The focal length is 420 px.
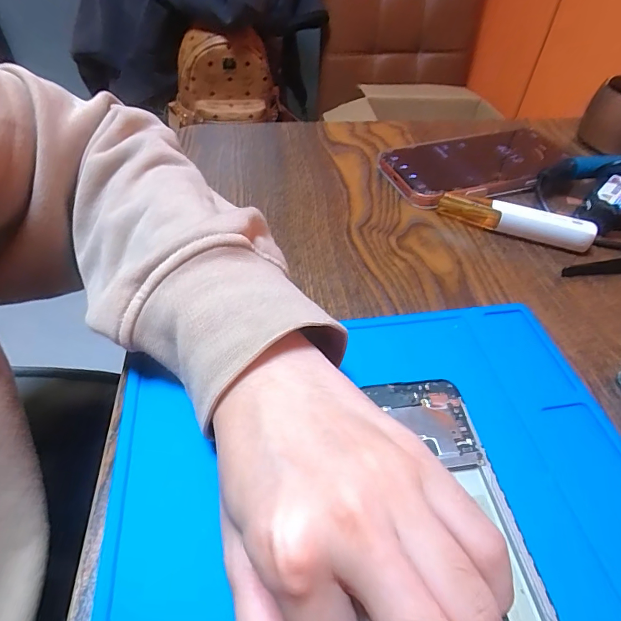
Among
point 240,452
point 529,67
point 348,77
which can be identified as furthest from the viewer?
point 529,67

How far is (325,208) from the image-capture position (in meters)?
0.324

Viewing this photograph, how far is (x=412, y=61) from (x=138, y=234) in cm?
112.3

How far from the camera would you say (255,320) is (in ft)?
0.556

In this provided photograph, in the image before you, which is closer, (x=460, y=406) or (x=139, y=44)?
(x=460, y=406)

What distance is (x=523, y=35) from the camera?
1242 mm

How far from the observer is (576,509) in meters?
0.179

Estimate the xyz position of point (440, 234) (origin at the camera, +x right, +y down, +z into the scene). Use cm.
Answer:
(9.5, -5.5, 30.7)

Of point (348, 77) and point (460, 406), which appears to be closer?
point (460, 406)

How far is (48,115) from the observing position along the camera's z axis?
0.793 ft

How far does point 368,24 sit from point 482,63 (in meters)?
0.443

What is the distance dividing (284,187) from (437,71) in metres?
1.007

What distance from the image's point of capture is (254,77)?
2.893 feet

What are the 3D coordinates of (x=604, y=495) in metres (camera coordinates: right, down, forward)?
(0.126, 0.079, 0.180)

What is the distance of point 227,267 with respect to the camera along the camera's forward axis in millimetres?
191

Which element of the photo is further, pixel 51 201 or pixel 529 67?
pixel 529 67

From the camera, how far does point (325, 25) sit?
39.13 inches

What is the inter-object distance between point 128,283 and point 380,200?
216mm

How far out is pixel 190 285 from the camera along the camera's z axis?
185 mm

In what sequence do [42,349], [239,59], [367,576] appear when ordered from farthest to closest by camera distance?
[239,59] → [42,349] → [367,576]

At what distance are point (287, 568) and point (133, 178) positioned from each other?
0.219 m

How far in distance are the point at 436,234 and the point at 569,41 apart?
1436 mm

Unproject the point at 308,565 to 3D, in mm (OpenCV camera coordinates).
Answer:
(-1, 65, 106)
